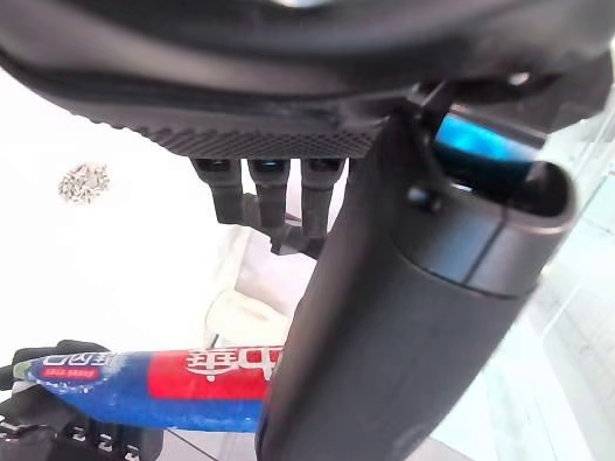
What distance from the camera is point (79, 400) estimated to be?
0.435 ft

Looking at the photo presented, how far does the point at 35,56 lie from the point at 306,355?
0.206 feet

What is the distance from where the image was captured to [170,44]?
47mm

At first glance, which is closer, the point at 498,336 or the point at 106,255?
the point at 498,336

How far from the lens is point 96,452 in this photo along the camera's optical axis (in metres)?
0.167

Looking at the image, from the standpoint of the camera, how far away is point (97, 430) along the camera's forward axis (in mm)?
172

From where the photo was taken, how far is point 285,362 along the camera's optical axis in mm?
69

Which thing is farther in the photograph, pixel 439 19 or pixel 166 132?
pixel 166 132

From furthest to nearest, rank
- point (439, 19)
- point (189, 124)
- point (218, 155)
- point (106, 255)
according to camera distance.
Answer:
point (106, 255) → point (218, 155) → point (189, 124) → point (439, 19)

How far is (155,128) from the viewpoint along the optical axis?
64 mm

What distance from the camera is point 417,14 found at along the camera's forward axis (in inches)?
1.63

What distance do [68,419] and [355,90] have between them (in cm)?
19.1

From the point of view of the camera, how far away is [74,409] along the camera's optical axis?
0.515 feet

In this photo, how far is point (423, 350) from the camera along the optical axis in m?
0.050

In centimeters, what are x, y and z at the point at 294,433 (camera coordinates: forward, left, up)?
(6.7, 0.3, -4.1)

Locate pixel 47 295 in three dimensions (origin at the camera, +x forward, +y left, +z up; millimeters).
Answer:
(409, 311, -78)

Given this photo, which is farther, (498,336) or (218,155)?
(218,155)

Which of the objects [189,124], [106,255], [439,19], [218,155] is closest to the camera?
[439,19]

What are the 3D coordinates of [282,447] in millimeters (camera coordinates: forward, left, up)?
(71, 5, -46)

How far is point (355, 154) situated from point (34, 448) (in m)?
0.177

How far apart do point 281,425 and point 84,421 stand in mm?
153

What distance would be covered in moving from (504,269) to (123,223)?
52.0cm

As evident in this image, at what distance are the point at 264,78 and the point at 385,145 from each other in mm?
19
